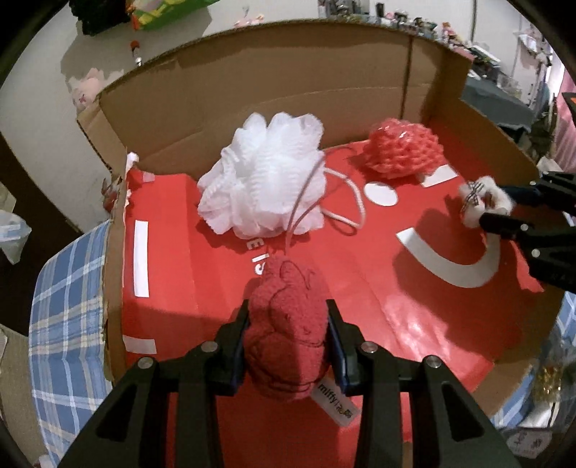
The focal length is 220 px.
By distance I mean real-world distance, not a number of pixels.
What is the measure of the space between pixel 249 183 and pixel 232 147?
32 millimetres

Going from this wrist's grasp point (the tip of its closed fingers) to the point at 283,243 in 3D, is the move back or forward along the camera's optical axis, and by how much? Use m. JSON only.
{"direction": "forward", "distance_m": 0.033}

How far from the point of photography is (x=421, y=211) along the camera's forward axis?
170mm

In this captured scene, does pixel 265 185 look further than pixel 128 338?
Yes

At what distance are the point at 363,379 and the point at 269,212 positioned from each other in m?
0.098

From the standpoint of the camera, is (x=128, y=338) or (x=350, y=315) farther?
(x=350, y=315)

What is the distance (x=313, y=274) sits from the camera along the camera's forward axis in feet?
0.362

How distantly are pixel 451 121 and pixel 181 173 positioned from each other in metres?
0.316

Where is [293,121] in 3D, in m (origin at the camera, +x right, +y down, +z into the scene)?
(0.003, -0.086, 0.131)

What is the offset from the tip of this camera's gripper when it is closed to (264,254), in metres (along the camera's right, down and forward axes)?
(-0.017, -0.031, 0.031)

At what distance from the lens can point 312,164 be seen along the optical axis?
12.7 cm

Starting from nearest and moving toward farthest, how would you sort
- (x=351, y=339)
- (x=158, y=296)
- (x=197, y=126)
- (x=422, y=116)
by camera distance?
(x=351, y=339)
(x=158, y=296)
(x=197, y=126)
(x=422, y=116)

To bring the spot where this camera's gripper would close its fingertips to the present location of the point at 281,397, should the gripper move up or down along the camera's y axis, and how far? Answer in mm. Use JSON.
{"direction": "down", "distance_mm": 27}

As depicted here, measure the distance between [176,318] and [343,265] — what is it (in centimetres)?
11.6

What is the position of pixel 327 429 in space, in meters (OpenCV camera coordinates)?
(0.023, 0.108, 0.099)

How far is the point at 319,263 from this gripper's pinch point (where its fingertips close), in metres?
0.041

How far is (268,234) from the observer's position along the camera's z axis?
0.466 ft

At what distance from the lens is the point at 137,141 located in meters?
0.131

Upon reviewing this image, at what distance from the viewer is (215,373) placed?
0.067m

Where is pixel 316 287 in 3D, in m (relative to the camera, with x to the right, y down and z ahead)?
(0.014, 0.018, 0.105)

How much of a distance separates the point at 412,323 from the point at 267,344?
102 mm

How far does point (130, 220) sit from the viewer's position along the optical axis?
125 millimetres

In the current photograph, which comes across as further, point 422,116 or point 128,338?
point 422,116

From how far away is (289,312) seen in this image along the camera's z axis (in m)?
0.088

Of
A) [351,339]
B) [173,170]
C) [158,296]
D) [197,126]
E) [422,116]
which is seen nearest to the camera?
[351,339]

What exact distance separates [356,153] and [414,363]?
0.203 m

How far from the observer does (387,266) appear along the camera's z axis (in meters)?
0.147
